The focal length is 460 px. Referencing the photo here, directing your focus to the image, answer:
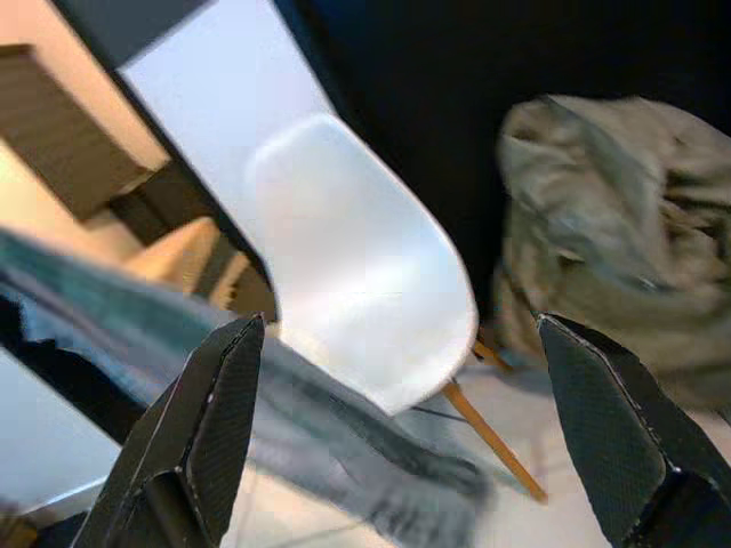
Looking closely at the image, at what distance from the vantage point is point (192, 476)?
2.82 inches

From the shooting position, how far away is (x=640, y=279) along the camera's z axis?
752 millimetres

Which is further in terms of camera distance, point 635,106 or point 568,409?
point 635,106

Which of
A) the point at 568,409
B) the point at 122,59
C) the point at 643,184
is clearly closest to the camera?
the point at 568,409

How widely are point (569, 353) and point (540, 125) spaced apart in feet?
3.028

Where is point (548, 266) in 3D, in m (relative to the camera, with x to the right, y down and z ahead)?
(0.356, 0.000, 0.891)

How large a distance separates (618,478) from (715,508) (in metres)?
0.017

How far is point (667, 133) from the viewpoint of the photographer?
0.810m

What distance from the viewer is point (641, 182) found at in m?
0.712

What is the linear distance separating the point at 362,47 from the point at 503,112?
1.063 ft

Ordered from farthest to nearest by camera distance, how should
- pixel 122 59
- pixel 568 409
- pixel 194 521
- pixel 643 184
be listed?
pixel 122 59
pixel 643 184
pixel 568 409
pixel 194 521

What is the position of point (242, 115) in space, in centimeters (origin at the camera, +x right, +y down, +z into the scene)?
(-24.9, -30.8, 94.4)

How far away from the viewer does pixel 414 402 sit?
717 millimetres

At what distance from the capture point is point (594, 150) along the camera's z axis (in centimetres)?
83.4

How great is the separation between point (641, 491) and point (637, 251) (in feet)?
2.475

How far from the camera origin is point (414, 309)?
853 mm

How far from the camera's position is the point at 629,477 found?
77mm

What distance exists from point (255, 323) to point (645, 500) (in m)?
0.084

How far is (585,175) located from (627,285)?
20.9 cm

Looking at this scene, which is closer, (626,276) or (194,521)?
(194,521)

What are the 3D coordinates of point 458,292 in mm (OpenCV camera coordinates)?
(164, 45, 809)

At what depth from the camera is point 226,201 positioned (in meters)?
1.032

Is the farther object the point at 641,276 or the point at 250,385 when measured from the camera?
the point at 641,276
